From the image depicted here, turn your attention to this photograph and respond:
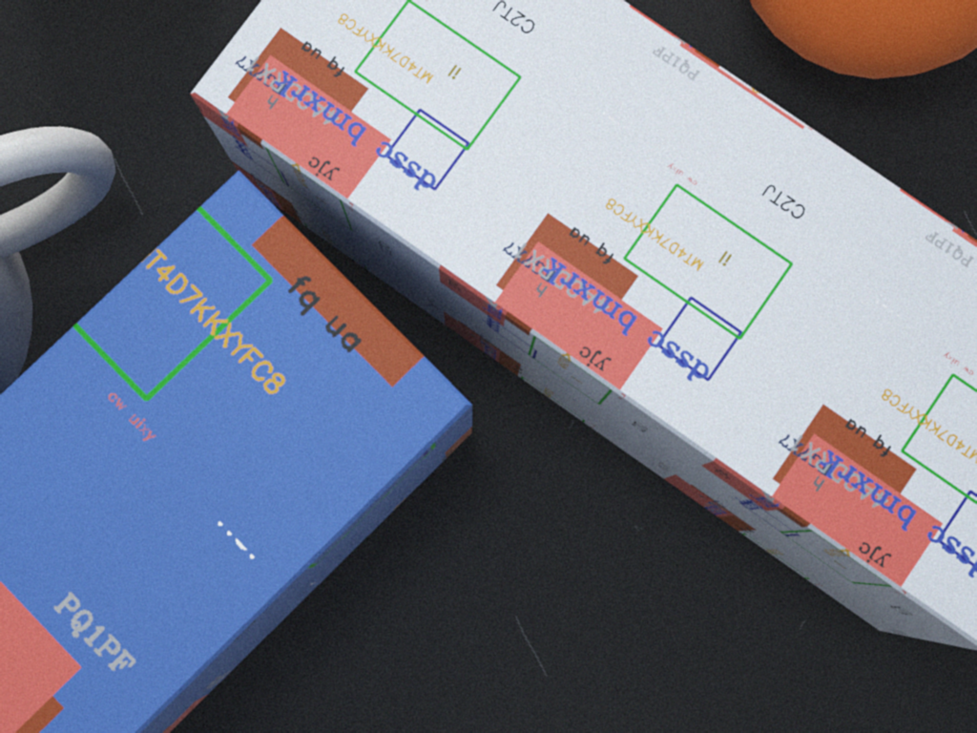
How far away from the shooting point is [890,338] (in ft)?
0.937

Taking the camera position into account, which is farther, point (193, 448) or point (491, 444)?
point (491, 444)

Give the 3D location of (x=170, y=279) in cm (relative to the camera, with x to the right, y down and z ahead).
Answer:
(-6.5, -1.8, 28.8)

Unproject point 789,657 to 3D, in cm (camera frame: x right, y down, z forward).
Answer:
(7.5, 7.3, 35.1)

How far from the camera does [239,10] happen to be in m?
0.371

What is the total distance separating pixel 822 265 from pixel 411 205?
8.5 centimetres

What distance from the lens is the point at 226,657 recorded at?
0.983 feet

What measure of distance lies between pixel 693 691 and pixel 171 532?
0.464ft

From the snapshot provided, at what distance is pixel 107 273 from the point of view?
361 mm

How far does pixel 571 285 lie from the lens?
0.939ft

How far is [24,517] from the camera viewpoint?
0.282 metres

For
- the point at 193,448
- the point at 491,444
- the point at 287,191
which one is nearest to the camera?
the point at 193,448

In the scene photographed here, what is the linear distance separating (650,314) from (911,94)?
0.131 meters

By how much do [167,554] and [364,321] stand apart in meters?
0.061

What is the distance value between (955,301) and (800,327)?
0.033 metres

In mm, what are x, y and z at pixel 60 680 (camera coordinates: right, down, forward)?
(-85, 62, 278)

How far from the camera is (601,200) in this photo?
28.9 cm

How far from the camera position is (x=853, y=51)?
12.96 inches

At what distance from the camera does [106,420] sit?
285 mm

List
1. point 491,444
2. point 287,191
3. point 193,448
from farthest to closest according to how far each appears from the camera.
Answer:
point 491,444
point 287,191
point 193,448

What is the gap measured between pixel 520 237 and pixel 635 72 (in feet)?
0.140

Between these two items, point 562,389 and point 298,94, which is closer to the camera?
point 298,94

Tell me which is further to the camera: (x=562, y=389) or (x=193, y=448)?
(x=562, y=389)
